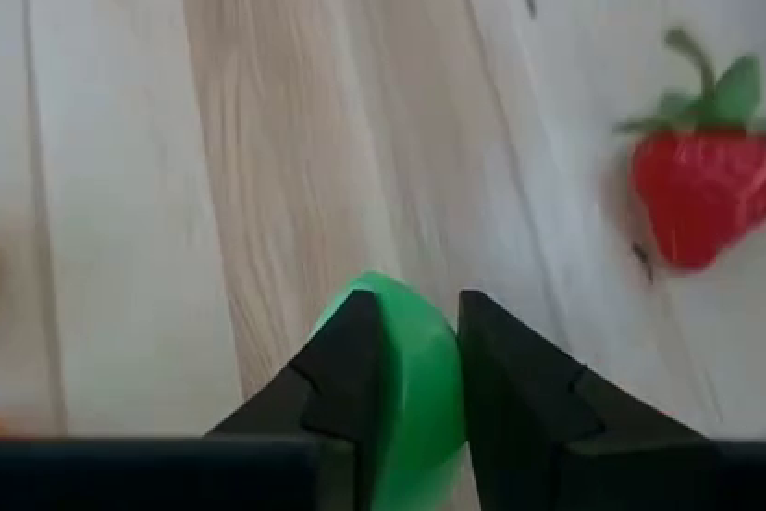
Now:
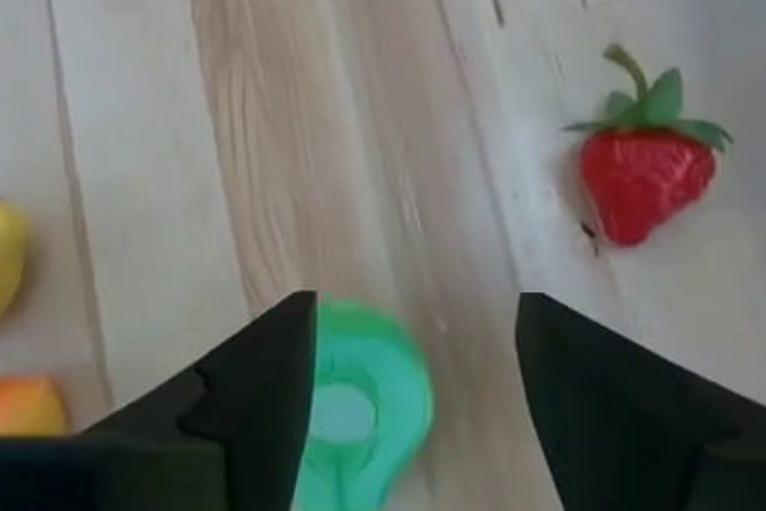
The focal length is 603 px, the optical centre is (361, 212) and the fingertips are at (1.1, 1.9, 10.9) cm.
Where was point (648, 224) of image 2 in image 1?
[717, 243]
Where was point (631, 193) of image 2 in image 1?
[699, 203]
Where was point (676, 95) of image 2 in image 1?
[753, 85]
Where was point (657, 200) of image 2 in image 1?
[732, 212]
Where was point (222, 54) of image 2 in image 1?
[216, 47]
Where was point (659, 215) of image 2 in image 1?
[733, 231]
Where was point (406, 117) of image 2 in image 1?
[424, 119]
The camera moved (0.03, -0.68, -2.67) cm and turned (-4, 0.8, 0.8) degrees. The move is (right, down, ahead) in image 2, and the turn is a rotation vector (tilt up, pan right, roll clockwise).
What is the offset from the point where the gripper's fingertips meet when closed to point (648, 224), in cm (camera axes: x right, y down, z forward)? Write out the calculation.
Same point in image 1: (717, 243)
Lens distortion: small
Without the rotation = (717, 243) rotated by (4, -0.8, -0.8) degrees = (706, 196)
Shift in x = 706 - 648 = 58 px
Pixels from centre = 706 - 361 = 345 px
Depth = (focal length * move right - pixels from centre * move ahead) / shift = (603 * 0.03 - 345 * (-2.67)) / 58 = (18.09 - (-921.15)) / 58 = 939.24 / 58 = 16.2 cm
Right of the camera = (x - centre x) * depth / focal length = (648 - 361) * 16.2 / 603 = 7.7 cm
Down from the camera = (y - centre y) * depth / focal length = (224 - 212) * 16.2 / 603 = 0.3 cm
Offset = (right, down, depth) - fingertips = (7.7, 0.3, 16.2) - (1.1, 1.9, 10.9) = (6.6, -1.6, 5.3) cm
Between the fingers? no
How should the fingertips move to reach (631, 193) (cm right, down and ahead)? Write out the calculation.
Same point in image 1: (699, 203)
Lens distortion: small
Without the rotation = (699, 203) rotated by (4, -0.8, -0.8) degrees = (689, 156)
Shift in x = 689 - 631 = 58 px
Pixels from centre = 689 - 361 = 328 px
Depth = (focal length * move right - pixels from centre * move ahead) / shift = (603 * 0.03 - 328 * (-2.67)) / 58 = (18.09 - (-875.76)) / 58 = 893.85 / 58 = 15.4 cm
Right of the camera = (x - centre x) * depth / focal length = (631 - 361) * 15.4 / 603 = 6.9 cm
Down from the camera = (y - centre y) * depth / focal length = (193 - 212) * 15.4 / 603 = -0.5 cm
Offset = (right, down, depth) - fingertips = (6.9, -0.5, 15.4) - (1.1, 1.9, 10.9) = (5.8, -2.4, 4.5) cm
Between the fingers? no
